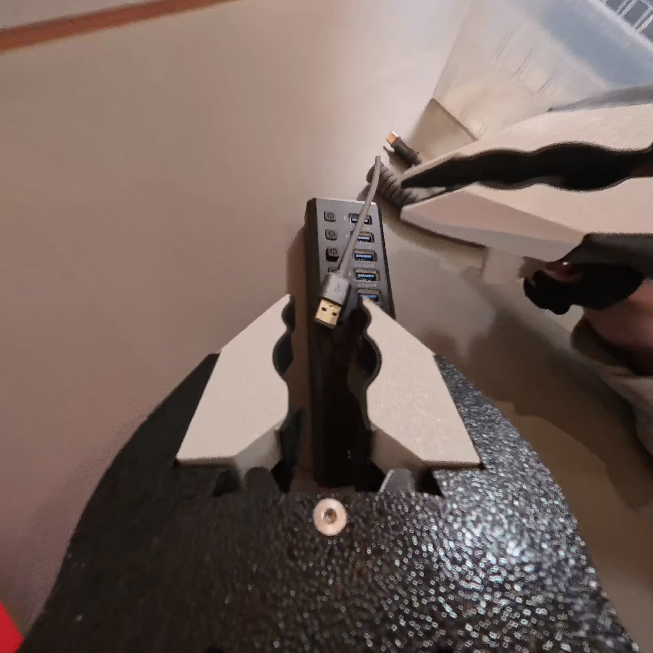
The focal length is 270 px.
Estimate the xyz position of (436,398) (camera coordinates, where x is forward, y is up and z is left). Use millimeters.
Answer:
(78, -21, -31)

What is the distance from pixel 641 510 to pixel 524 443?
0.217 meters

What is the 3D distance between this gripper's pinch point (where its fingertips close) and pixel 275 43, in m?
0.270

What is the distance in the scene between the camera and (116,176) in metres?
0.177

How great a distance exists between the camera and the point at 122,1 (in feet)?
0.745

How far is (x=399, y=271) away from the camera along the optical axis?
0.201 meters

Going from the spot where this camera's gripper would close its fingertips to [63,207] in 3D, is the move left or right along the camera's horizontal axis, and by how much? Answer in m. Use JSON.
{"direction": "left", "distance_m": 0.157}

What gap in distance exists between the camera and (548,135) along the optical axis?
113 mm

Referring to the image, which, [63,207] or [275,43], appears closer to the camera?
[63,207]

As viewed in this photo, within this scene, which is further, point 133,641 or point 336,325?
point 336,325

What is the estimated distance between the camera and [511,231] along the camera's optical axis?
10.5 cm

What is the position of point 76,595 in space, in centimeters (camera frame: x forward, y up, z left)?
(4.4, -4.3, 4.0)

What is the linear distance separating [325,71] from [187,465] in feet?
1.089

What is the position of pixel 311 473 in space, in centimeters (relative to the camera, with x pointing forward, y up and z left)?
(14.6, -7.9, 0.8)

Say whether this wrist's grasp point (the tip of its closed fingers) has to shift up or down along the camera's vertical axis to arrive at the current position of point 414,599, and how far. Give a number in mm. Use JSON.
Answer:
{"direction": "down", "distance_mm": 56}

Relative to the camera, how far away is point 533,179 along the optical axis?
0.124 meters

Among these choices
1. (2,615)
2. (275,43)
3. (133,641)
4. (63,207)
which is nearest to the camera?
(133,641)

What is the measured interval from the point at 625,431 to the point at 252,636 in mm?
279

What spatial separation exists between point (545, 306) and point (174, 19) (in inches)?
14.82

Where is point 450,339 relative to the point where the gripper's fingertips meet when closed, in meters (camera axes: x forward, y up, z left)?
(0.040, -0.024, -0.086)

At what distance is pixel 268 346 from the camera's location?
9.7 cm

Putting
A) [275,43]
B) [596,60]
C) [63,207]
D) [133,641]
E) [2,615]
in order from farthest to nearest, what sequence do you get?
[275,43], [596,60], [63,207], [2,615], [133,641]

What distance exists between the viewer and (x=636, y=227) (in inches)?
3.71

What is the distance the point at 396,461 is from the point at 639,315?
0.163 m

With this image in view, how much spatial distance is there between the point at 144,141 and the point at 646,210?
270 mm

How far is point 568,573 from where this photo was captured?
0.152 ft

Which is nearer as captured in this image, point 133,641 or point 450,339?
point 133,641
